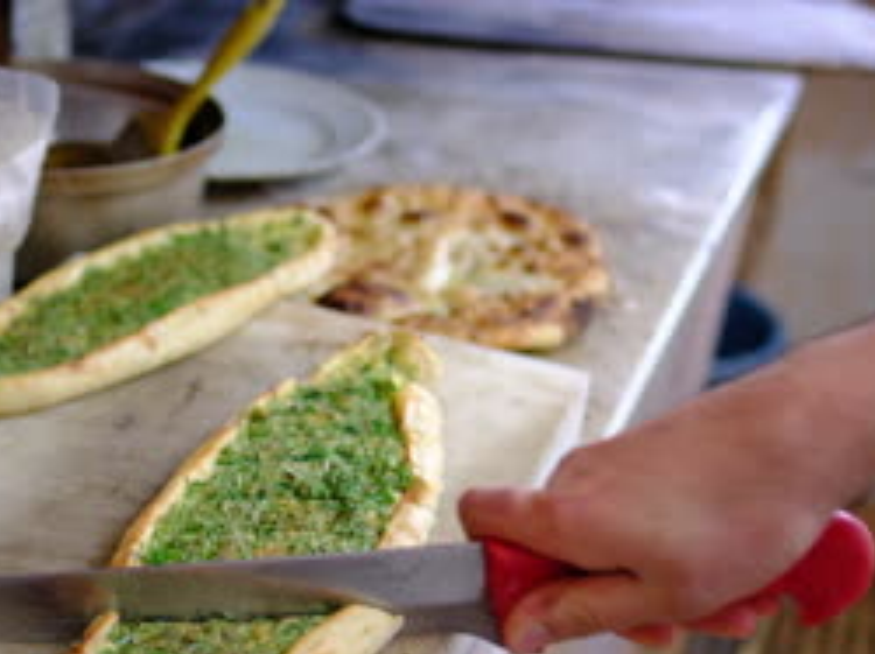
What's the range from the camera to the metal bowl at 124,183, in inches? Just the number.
38.9
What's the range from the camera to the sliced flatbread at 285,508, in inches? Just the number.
31.2
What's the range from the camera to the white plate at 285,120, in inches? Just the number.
49.7
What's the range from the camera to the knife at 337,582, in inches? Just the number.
28.8
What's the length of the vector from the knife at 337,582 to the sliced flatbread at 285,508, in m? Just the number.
0.068
